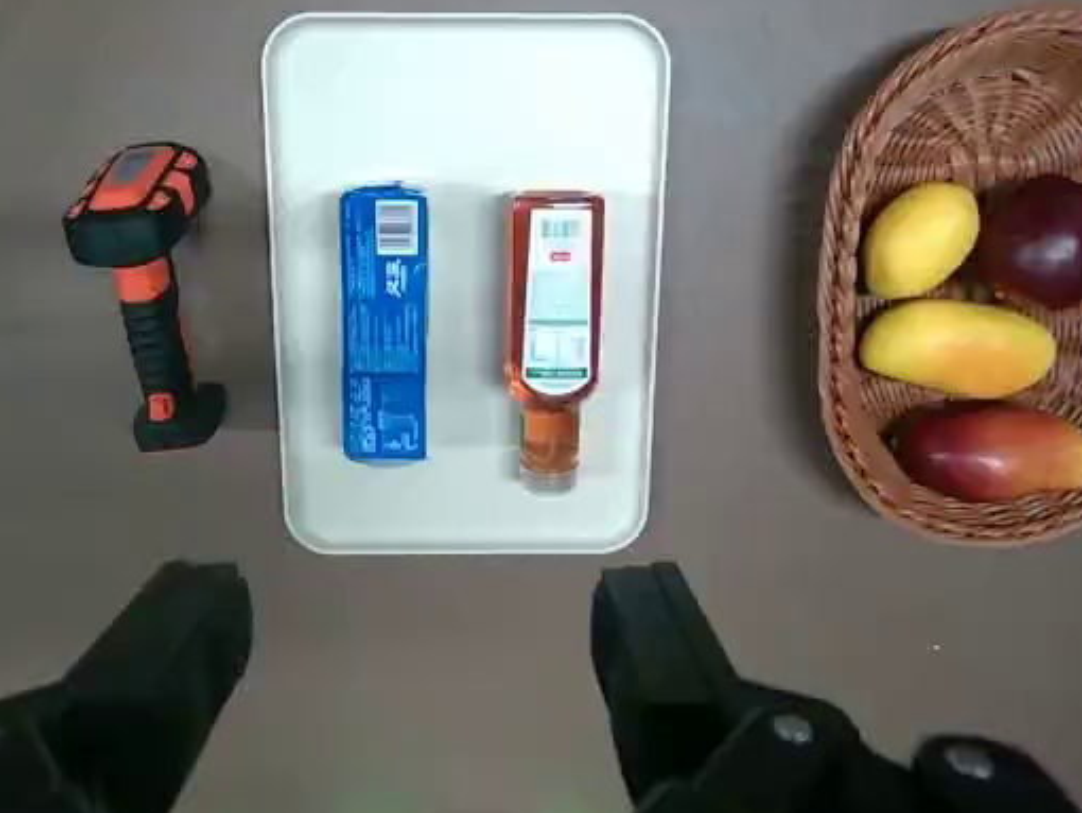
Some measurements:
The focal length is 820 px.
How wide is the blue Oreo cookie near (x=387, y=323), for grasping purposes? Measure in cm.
5.2 centimeters
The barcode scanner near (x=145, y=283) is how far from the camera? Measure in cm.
48.8 centimeters
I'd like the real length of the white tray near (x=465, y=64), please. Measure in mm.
381 millimeters
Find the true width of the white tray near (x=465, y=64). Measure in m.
0.269 meters
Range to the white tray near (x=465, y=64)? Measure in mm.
537 millimeters
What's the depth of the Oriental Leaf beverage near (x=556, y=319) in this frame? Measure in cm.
51.3 centimeters
